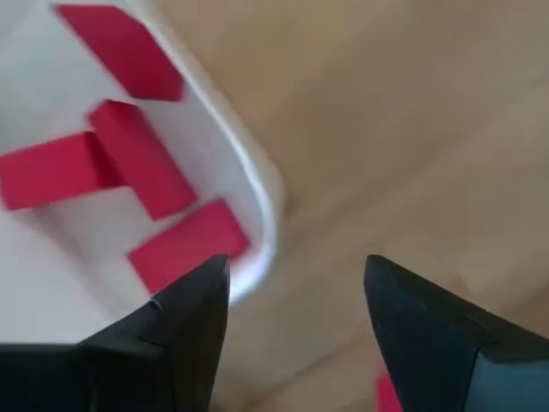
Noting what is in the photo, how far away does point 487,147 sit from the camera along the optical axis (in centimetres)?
17.3

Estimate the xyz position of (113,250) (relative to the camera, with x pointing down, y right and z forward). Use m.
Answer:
(0.026, -0.096, 0.219)

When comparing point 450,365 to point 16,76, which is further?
point 16,76

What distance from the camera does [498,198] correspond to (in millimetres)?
175

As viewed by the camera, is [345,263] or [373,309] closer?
[373,309]

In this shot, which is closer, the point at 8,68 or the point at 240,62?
the point at 240,62

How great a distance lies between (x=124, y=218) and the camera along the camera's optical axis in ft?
0.70

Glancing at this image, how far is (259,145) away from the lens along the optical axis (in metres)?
0.19

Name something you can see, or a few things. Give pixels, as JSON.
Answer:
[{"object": "white tray", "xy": [245, 172]}]

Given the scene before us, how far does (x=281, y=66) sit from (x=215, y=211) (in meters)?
0.08

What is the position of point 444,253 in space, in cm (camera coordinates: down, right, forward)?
(2.4, 8.4, 18.4)

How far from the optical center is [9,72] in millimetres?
217

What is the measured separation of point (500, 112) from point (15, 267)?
24.3 cm

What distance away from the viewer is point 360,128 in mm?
183

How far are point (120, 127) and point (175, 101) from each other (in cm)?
3.7

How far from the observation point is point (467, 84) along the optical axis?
0.17 metres

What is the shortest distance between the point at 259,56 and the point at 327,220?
0.09m

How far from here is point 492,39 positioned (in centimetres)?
16.6
